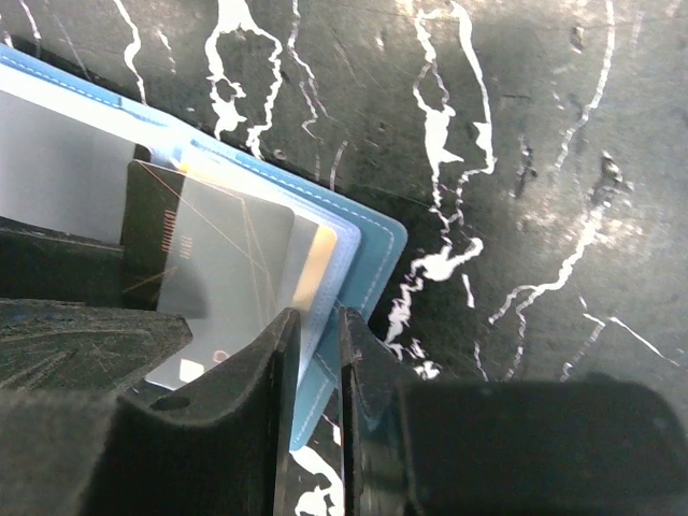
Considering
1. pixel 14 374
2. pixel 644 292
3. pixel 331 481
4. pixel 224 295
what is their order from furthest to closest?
pixel 331 481, pixel 224 295, pixel 644 292, pixel 14 374

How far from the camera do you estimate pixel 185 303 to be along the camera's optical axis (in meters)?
0.16

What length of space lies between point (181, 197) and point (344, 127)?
5.6 centimetres

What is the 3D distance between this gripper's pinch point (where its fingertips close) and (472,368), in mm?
55

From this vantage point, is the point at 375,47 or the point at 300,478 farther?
the point at 300,478

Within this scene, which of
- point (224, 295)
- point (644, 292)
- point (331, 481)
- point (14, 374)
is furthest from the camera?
point (331, 481)

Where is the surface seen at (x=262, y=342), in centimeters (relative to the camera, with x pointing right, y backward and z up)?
(-1.9, -11.0, -2.0)

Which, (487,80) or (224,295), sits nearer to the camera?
(487,80)

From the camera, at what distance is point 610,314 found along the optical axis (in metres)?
0.14

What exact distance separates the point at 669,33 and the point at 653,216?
0.146 ft

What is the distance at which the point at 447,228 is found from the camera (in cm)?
14.0

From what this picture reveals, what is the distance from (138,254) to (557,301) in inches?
5.28

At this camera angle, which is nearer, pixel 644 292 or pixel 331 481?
pixel 644 292

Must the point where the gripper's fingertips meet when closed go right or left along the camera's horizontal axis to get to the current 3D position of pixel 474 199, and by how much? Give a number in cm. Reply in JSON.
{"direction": "right", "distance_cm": 4.7}

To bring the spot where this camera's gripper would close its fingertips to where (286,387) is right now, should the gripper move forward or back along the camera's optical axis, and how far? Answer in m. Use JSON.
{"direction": "back", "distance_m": 0.019}

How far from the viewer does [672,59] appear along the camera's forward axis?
0.361ft

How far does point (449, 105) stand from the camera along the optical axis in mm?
127

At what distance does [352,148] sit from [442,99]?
0.03 metres

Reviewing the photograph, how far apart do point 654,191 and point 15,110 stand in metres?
0.19

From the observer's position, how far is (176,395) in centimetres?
7.8

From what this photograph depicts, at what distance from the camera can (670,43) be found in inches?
4.29

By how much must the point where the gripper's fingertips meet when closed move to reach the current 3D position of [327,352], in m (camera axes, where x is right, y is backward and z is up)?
(0.003, -0.012, -0.013)

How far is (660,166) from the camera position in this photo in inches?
4.67

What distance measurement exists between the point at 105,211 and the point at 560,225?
0.14m

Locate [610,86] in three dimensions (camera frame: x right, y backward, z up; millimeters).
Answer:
(66, -115, 42)

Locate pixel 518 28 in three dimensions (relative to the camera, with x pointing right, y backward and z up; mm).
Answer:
(43, -116, 57)

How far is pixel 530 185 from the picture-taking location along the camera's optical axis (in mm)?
129
